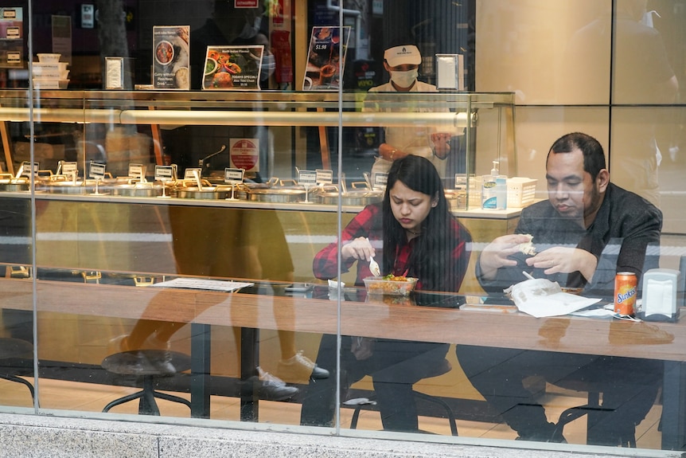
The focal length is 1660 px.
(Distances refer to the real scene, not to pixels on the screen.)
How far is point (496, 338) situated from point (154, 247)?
3010 mm

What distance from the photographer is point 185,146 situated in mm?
8782

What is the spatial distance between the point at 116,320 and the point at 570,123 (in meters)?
2.63

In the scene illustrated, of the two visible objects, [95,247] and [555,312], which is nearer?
[555,312]

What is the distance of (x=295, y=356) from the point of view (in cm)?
654

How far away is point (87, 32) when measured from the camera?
28.2ft

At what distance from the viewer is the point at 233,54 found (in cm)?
854

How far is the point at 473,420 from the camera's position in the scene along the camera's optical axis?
618 centimetres

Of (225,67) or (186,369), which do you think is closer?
(186,369)

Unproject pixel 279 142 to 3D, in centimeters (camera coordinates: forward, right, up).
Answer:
(831, -32, 43)

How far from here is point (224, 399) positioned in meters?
6.58

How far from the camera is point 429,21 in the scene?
769 centimetres

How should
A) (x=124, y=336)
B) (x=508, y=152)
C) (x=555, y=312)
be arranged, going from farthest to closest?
(x=508, y=152)
(x=124, y=336)
(x=555, y=312)

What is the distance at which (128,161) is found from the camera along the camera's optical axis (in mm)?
8977

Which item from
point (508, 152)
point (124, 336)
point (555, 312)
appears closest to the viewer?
point (555, 312)

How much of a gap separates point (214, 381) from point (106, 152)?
2.58 metres

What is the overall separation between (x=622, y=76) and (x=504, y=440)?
262cm

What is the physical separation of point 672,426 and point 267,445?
147cm

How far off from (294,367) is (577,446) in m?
1.25

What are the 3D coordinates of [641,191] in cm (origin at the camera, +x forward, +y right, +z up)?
(708, 127, 16)

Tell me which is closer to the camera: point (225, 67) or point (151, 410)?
point (151, 410)

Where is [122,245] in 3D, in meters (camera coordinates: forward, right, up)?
(8.62, -1.14, -0.09)

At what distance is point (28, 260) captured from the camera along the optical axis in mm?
7084
